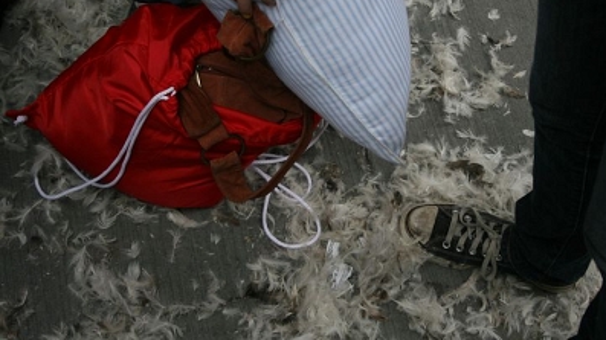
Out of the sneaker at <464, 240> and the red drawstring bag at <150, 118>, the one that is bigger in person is the red drawstring bag.
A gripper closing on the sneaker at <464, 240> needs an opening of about 0.3 feet.
